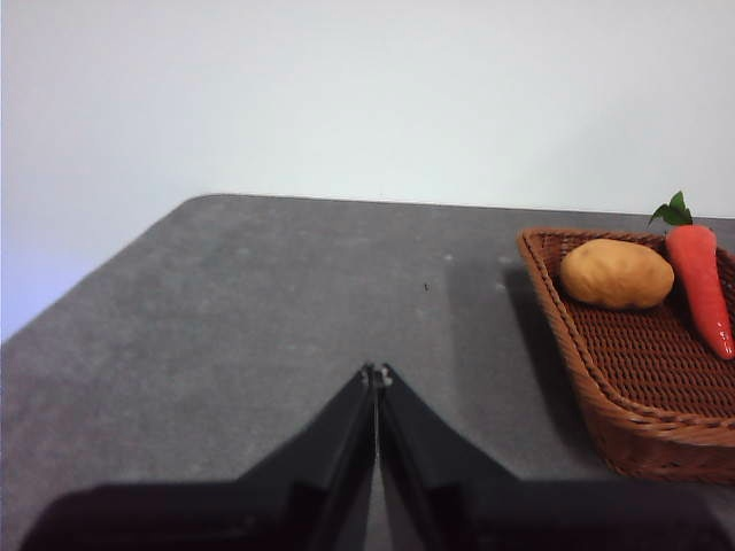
The wicker basket located at (643,367) has a depth from the camera of 39 cm.
The camera depth at the surface at (462,23) is 66 cm.
The surface at (25,350) sits 41 cm from the camera.
The distance from the camera to the surface at (9,181) is 77 cm.
The depth of the surface at (270,80) is 70 cm.
